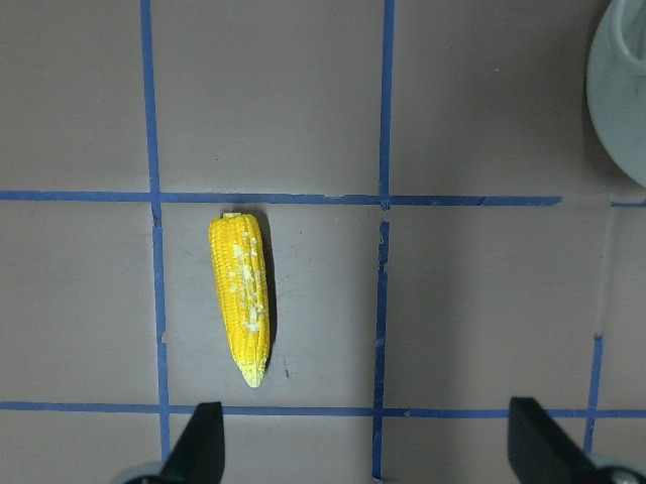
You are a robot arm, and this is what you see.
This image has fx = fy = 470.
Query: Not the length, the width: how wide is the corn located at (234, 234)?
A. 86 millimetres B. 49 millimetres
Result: B
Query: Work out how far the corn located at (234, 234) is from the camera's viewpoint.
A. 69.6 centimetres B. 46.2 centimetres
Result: B
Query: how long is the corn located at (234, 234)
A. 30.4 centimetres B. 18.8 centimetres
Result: B
